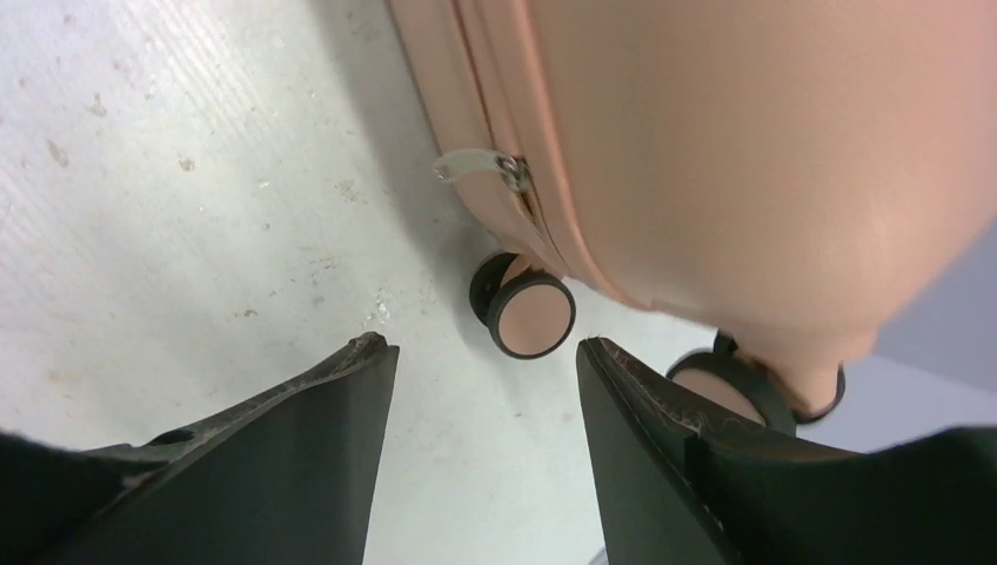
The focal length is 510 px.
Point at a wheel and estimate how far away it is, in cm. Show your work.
Location: (530, 308)
Opposite edges: (491, 335), (571, 295)
Size in the image = √((571 - 491)² + (335 - 295)²) = 89 px
Actual size ≈ 5.2 cm
Distance from the camera = focal length · actual size / size in the image = 510 · 5.2 / 89 = 29.8 cm
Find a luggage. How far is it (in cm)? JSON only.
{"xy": [715, 158], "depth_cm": 13.2}
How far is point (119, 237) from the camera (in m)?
0.220
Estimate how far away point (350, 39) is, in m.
0.251
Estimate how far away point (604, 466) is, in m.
0.114
